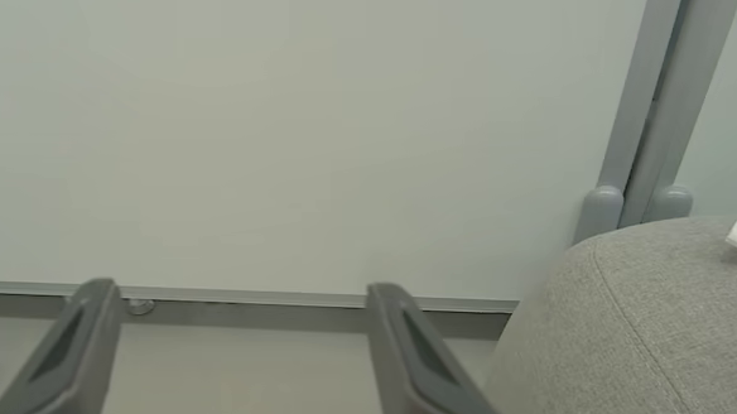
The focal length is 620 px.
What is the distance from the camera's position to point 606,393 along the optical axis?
0.37 metres

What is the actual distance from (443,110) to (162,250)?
1.227 feet

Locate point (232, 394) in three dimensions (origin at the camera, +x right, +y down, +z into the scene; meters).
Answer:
(-0.163, 0.232, 0.736)

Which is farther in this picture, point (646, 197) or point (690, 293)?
point (646, 197)

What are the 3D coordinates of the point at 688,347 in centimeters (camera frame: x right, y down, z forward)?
(16.2, 7.4, 35.9)

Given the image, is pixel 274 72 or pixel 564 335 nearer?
pixel 564 335

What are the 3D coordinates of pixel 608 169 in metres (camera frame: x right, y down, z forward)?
(0.249, -0.037, 0.737)

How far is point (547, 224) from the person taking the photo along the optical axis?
0.76 meters

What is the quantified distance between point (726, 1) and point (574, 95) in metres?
0.15

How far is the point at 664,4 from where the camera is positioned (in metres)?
0.66

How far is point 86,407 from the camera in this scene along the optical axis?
3.14 inches

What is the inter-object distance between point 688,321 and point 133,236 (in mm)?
592

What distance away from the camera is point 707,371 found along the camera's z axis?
34.3 cm

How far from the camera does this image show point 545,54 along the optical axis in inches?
26.53

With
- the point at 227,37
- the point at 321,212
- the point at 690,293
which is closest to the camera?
the point at 690,293

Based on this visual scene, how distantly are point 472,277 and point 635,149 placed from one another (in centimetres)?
21.8

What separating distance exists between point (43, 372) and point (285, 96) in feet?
2.01

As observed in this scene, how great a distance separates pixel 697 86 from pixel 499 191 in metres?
0.21

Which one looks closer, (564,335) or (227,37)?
(564,335)

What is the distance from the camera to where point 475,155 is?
2.363 ft

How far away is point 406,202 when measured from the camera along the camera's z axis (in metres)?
0.74

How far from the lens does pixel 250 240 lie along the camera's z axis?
0.76 m

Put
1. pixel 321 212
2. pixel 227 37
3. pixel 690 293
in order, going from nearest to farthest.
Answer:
pixel 690 293 < pixel 227 37 < pixel 321 212
